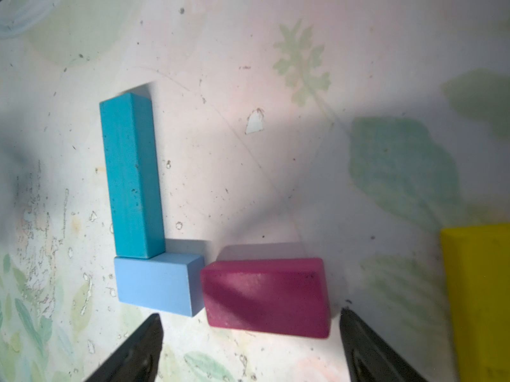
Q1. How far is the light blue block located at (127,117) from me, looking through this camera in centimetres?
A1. About 12.0 centimetres from the camera.

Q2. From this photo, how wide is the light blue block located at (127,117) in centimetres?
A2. Probably around 3.2 centimetres.

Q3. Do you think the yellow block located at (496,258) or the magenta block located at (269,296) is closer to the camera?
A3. The yellow block is nearer.

